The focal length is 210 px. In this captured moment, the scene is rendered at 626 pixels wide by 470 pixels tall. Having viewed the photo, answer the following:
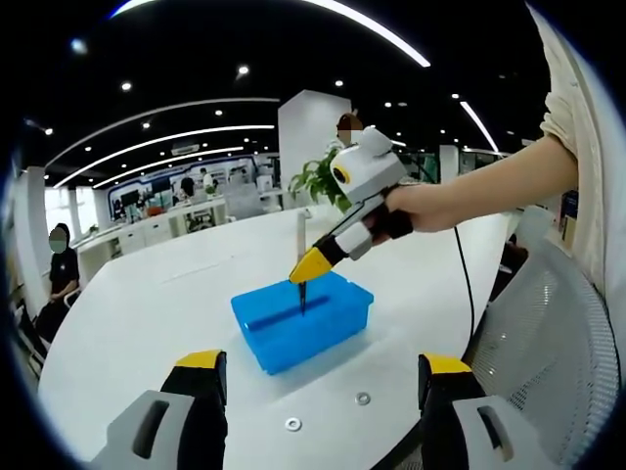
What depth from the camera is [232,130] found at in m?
4.083

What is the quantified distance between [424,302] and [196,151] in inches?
219.80

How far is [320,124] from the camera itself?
2724 mm

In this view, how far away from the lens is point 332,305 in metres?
0.332

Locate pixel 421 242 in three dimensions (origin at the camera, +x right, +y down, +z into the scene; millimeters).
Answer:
(305, -40, 603)

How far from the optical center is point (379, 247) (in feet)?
1.915

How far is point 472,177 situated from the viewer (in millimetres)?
177

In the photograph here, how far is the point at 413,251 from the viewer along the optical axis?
540mm

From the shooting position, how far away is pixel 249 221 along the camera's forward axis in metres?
1.042

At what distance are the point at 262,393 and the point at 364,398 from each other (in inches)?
4.36

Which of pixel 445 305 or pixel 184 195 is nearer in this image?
pixel 445 305

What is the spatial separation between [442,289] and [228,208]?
2162mm

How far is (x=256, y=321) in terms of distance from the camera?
11.57 inches

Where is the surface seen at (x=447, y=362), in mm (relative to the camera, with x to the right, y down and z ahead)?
(67, 59, 87)

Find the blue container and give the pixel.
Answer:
(292, 333)

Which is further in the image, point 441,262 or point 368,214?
point 441,262

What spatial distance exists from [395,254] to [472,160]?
18.588ft

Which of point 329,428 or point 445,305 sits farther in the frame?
point 445,305
